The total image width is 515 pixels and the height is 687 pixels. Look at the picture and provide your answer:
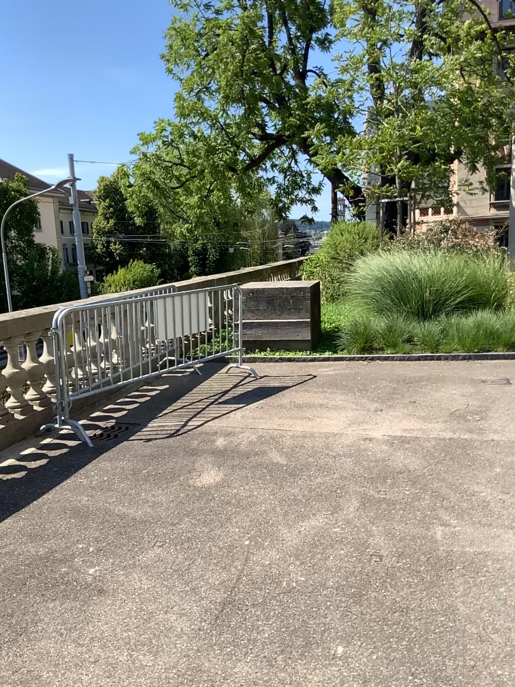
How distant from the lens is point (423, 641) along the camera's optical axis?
2164 mm

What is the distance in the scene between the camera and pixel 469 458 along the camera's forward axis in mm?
3822

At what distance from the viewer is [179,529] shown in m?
3.20

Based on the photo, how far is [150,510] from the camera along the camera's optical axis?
11.4ft

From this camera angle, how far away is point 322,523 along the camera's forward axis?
3143mm

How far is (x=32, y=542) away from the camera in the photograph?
3162 mm

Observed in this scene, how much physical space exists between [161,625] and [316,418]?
2824mm

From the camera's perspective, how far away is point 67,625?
240 cm

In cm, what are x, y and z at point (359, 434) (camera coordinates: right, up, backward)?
(81, -77, -447)

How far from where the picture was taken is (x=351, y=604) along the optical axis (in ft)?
7.94

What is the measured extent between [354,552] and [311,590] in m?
0.37

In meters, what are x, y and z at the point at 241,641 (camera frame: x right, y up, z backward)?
(-0.06, -1.20, -2.23)

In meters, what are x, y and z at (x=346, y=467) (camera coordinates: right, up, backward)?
(0.61, -0.89, -3.87)

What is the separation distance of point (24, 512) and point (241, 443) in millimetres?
1681

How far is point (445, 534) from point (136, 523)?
5.60 ft

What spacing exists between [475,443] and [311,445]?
118 centimetres

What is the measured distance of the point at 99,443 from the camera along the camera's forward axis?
15.6 feet
